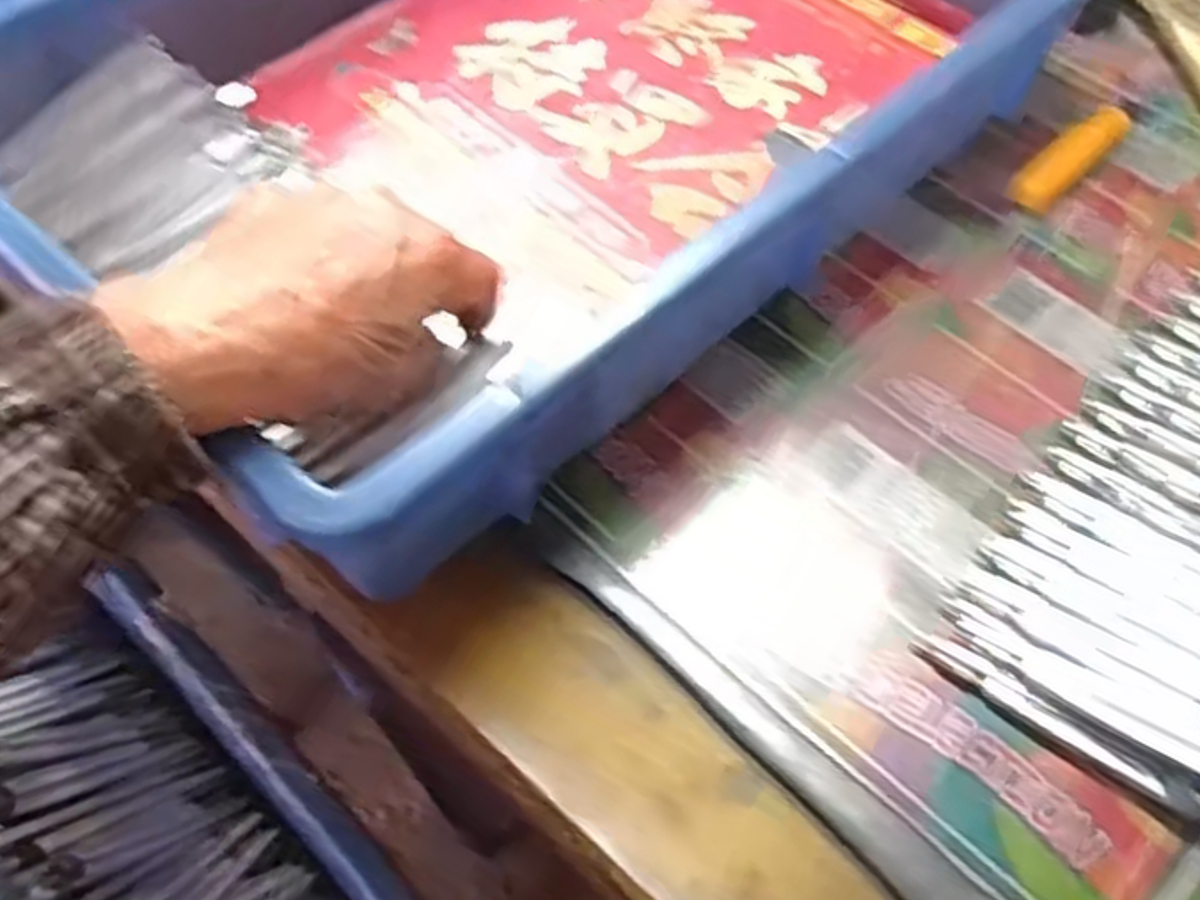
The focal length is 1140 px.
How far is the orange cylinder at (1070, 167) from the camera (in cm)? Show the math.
Endpoints: (1015, 208), (1129, 109)
Real size ≈ 6.5 cm
Size in pixels = √((1129 − 1015)² + (208 − 109)²) = 151 px
Depth = focal length × real size ÷ size in pixels = 1140 × 6.5 ÷ 151 = 49.1 cm
